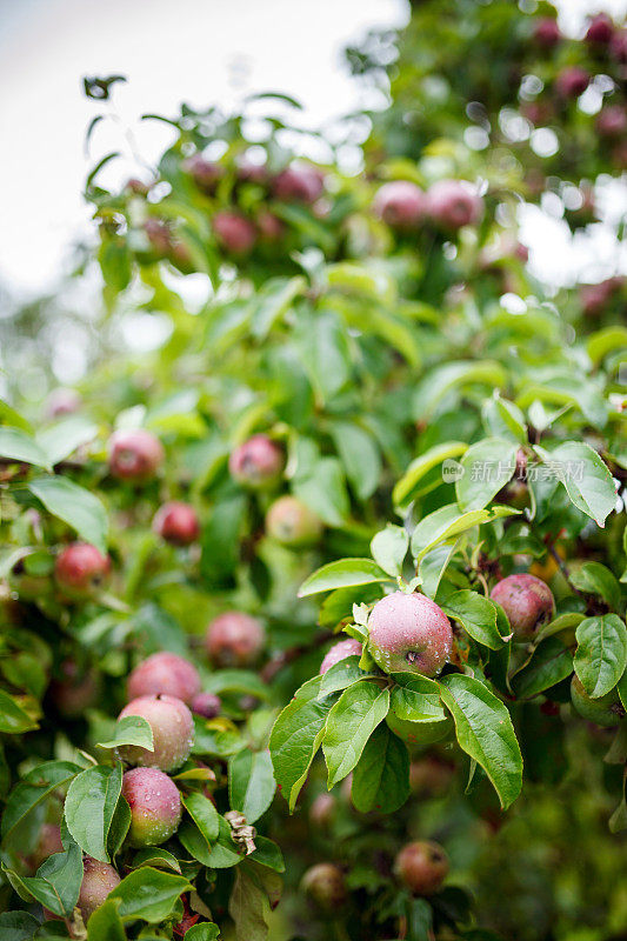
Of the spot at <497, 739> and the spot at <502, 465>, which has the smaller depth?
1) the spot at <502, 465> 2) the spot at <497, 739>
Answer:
2)
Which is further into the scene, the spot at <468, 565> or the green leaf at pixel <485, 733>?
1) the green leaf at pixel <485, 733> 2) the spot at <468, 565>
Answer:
2)
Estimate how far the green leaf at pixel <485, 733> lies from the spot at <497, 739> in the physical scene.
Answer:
8 millimetres
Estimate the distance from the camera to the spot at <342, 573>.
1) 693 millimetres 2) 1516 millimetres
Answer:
1)
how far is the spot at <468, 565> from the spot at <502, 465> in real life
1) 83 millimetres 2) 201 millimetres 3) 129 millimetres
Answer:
1)
